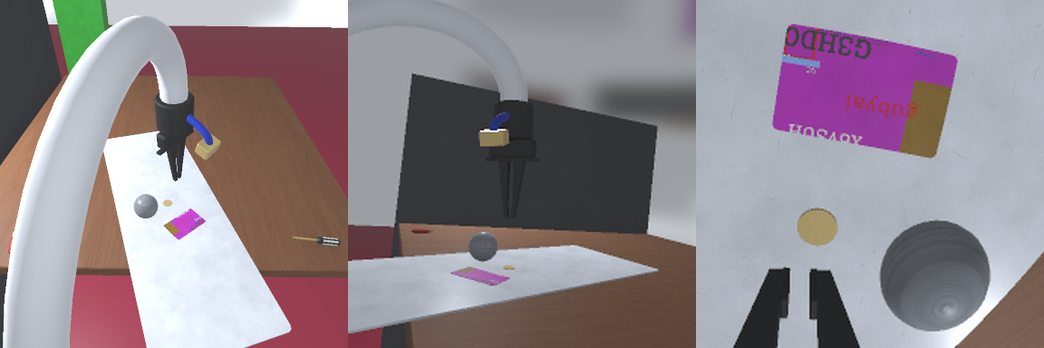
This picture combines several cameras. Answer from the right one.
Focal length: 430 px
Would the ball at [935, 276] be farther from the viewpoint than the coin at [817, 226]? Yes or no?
no
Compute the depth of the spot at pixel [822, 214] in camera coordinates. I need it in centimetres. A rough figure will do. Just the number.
23
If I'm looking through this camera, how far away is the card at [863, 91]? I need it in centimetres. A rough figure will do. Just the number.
21
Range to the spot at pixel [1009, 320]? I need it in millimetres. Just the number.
268
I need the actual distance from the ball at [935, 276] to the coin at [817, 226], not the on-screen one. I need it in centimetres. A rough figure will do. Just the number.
7
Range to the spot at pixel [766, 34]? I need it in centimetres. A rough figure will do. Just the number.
20
